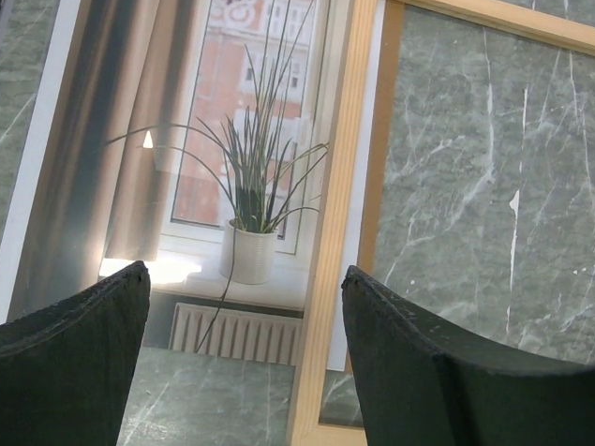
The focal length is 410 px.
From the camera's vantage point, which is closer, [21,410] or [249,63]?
[21,410]

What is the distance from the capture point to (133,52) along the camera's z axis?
351 mm

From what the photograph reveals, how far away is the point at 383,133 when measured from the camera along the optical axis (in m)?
0.392

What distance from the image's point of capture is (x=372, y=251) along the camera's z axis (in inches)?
14.74

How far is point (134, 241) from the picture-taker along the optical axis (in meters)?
0.331

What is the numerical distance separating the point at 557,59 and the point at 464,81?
0.114 metres

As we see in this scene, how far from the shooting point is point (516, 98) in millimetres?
436

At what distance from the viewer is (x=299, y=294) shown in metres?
0.355

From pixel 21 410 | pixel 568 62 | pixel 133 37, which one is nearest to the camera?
pixel 21 410

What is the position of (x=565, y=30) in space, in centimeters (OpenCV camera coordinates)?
(28.3, -20.5, 45.3)

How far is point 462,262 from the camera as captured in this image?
1.308ft

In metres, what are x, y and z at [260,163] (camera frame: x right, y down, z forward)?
(-0.034, -0.053, 0.362)

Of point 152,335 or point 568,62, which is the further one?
point 568,62

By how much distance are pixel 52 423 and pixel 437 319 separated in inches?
3.37

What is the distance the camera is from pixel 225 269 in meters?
0.344

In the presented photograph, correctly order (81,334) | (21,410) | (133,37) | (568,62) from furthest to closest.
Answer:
(568,62)
(133,37)
(81,334)
(21,410)

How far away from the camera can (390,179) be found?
394 millimetres

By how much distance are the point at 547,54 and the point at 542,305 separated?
0.264m

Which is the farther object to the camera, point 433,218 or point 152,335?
point 433,218

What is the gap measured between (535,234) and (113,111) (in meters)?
0.418

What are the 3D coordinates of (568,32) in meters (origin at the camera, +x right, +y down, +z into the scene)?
(0.287, -0.203, 0.453)

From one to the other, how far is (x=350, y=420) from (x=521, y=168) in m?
0.298

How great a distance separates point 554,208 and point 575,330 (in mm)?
121
